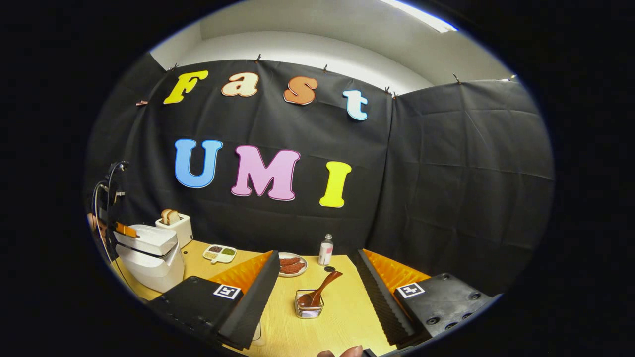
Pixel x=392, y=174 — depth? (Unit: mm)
about 1037 mm
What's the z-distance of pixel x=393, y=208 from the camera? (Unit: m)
about 0.952 m
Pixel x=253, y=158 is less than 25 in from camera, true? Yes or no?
no
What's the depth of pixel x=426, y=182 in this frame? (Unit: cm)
about 78.2 cm
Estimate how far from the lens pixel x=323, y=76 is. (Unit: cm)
about 97.7 cm
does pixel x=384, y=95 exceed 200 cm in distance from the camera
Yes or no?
no
